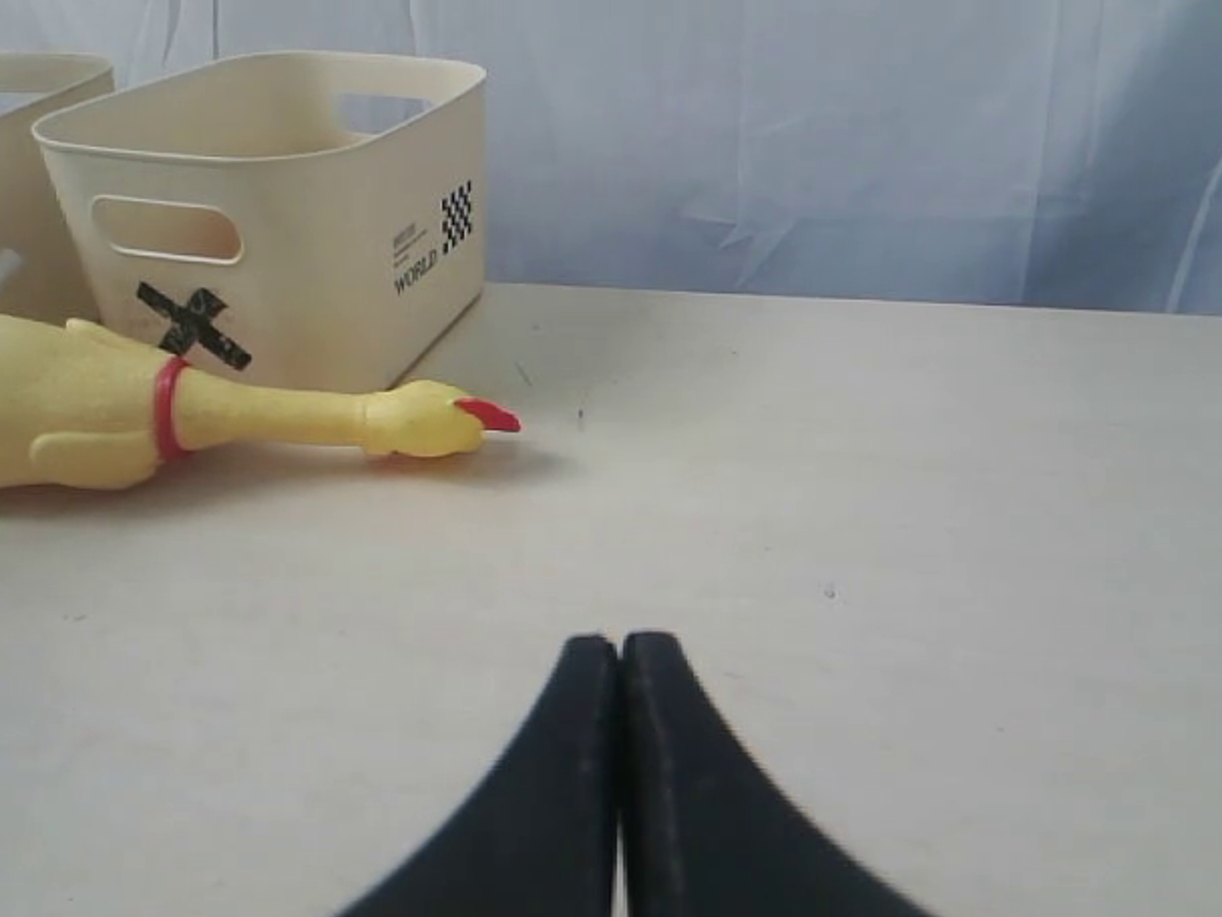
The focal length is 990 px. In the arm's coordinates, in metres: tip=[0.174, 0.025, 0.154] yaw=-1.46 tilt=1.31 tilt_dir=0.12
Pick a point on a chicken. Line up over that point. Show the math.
Chicken: pixel (89, 407)
Spot straight below the gripper: below the image
Gap right in the image ≈ -0.236 m
Gap up in the image ≈ 0.298 m
Image right, in the arm's axes = (cos(yaw), sin(yaw)) = (cos(-1.46), sin(-1.46)) = (0.111, -0.994)
Image up, in the arm's axes = (-sin(yaw), cos(yaw)) = (0.994, 0.111)
Move = gap right × image right + gap up × image up = -0.236 × (0.111, -0.994) + 0.298 × (0.994, 0.111) = (0.270, 0.268) m
Goal = tip + move = (0.174, 0.025) + (0.270, 0.268) = (0.444, 0.293) m
Length of the move = √(0.270² + 0.268²) = 0.380 m
Lined up already (within 0.02 m)? 0.380 ≥ 0.02, so no
